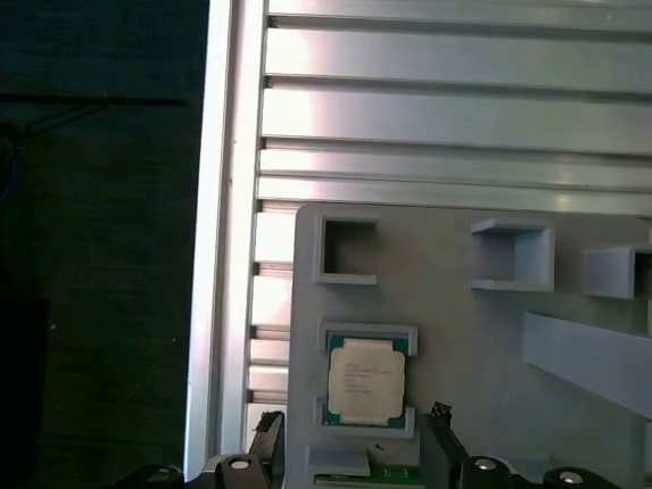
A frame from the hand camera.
[request] Estimate, in the real 3D scene, the distance from point (402, 289) to the cpu at pixel (363, 383). Don't guess: give "n/a" if it isn't shown.
[reply] 6.1 centimeters
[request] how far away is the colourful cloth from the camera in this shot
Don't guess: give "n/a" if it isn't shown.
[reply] n/a
